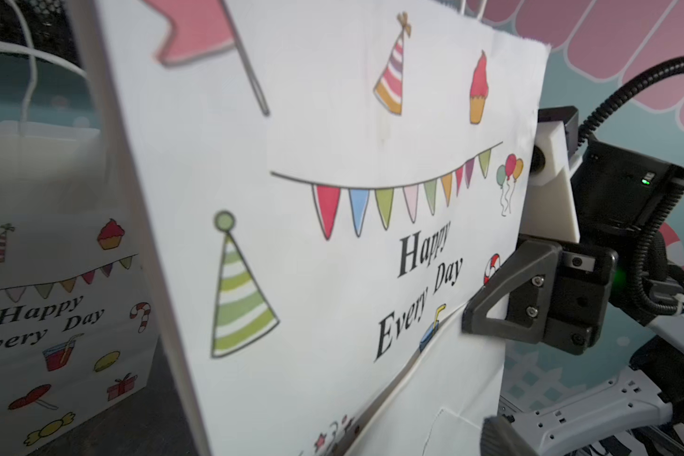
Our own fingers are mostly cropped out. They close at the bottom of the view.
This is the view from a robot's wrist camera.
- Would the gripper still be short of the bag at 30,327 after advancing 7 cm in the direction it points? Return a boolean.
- True
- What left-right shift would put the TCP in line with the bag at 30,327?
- 262 mm left
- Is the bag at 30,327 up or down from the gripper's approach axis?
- Down
